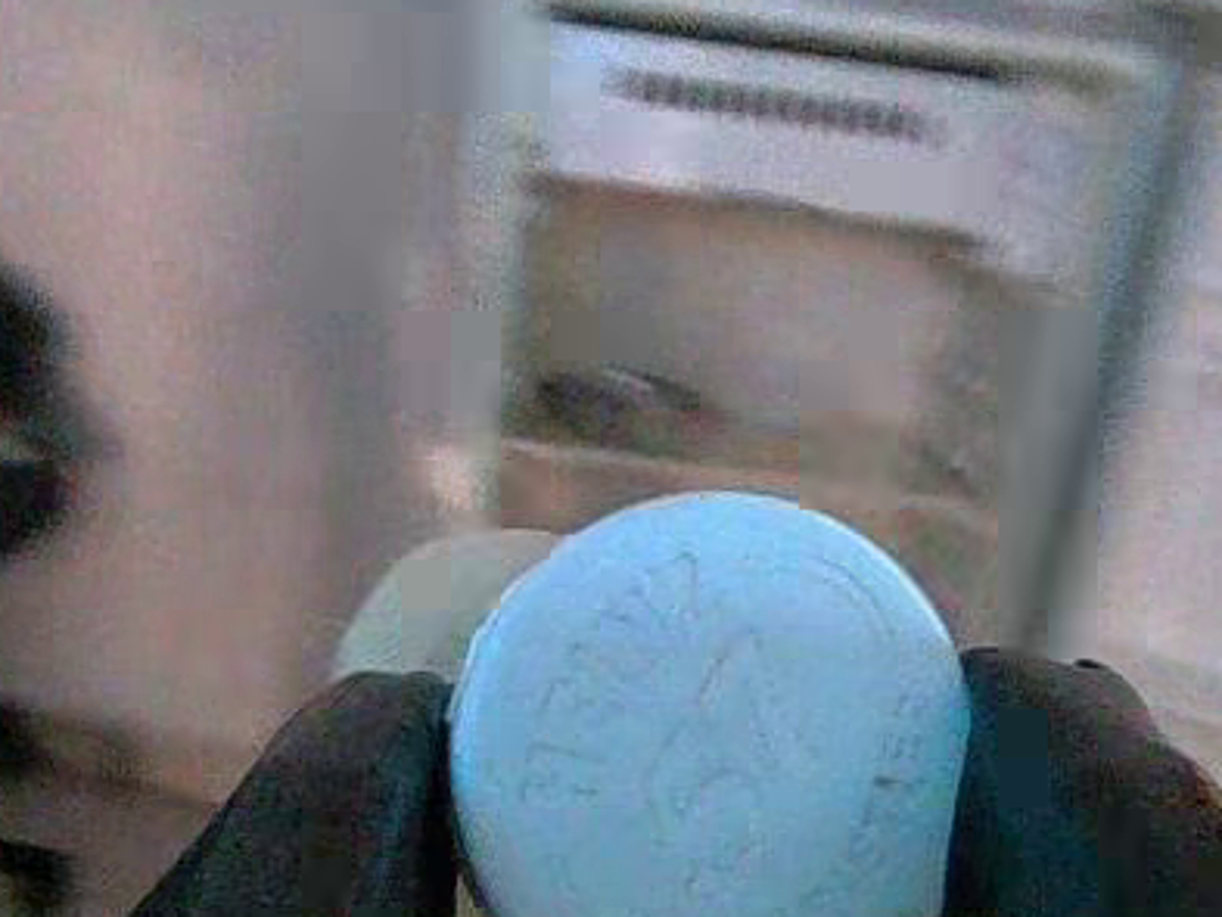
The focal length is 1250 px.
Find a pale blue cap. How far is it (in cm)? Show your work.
Location: (710, 763)
Endpoints: (452, 729), (956, 807)
Size in pixels = sqrt((956 - 452)**2 + (807 - 729)**2) = 510 px
Physical size ~ 3.7 cm
Depth = focal length * physical size / size in pixels = 1250 * 3.7 / 510 = 9.1 cm
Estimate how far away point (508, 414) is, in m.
0.904
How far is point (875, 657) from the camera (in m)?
0.090
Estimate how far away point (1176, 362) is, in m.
0.645
